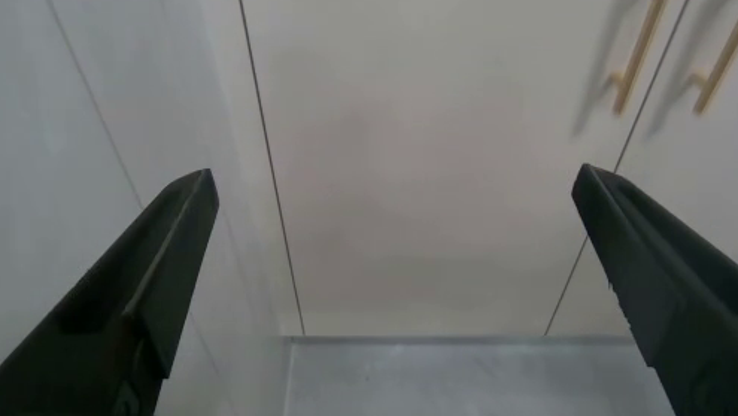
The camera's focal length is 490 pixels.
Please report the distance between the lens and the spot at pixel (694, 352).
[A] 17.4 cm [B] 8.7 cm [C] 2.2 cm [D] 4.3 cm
B
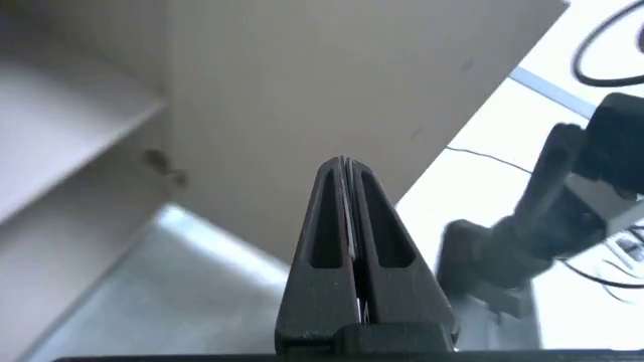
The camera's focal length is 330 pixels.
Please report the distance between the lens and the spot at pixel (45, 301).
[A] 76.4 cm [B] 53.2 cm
B
